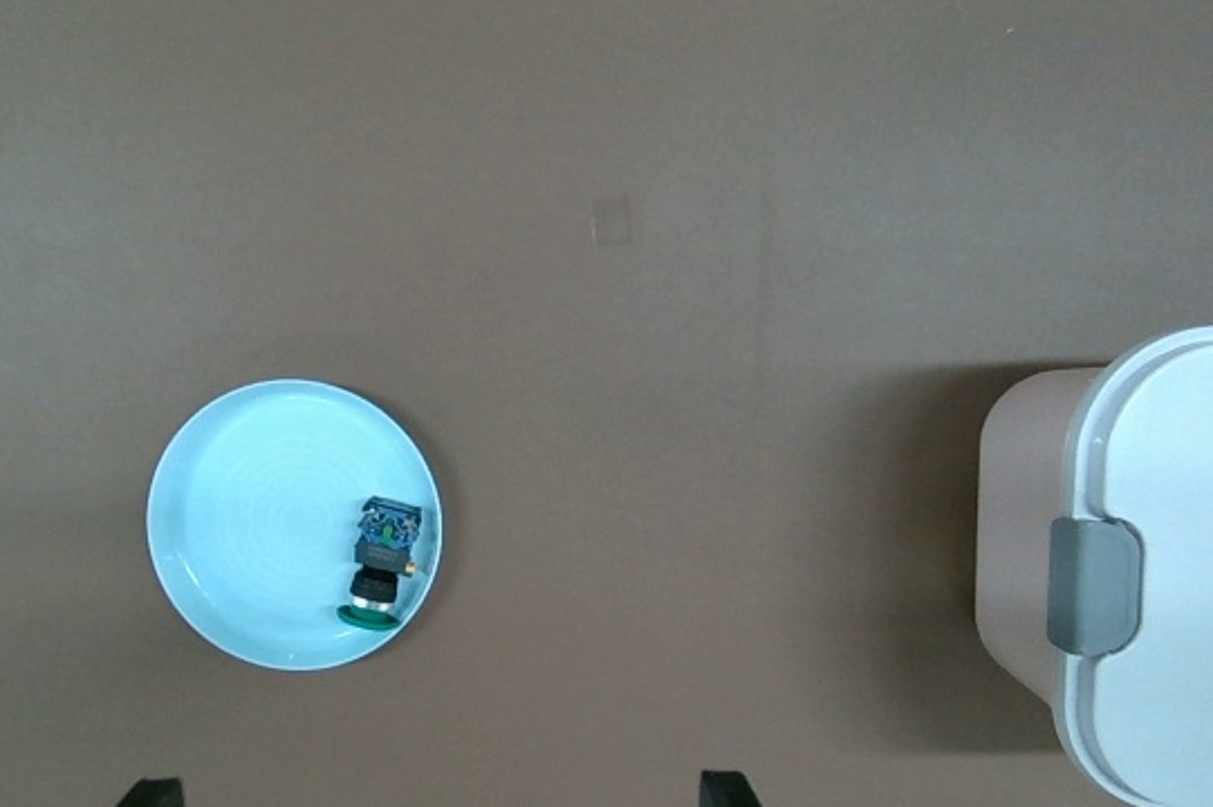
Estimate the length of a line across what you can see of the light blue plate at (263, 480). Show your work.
Physical size ~ 18.4 cm
Edges: (193, 625), (394, 424)
Apparent size = sqrt((394 - 193)**2 + (625 - 424)**2) = 284 px
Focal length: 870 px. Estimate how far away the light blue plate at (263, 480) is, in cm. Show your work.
Depth = focal length * physical size / apparent size = 870 * 18.4 / 284 = 56.4 cm
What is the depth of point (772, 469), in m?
0.55
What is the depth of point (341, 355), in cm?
54.7
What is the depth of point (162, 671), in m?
0.57
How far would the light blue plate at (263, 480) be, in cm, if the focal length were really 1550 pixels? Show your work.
Depth = focal length * physical size / apparent size = 1550 * 18.4 / 284 = 100.4 cm
